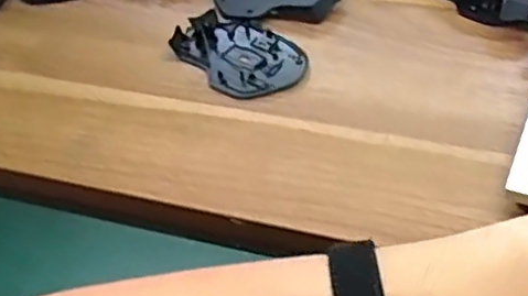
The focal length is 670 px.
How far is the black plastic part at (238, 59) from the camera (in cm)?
54.5
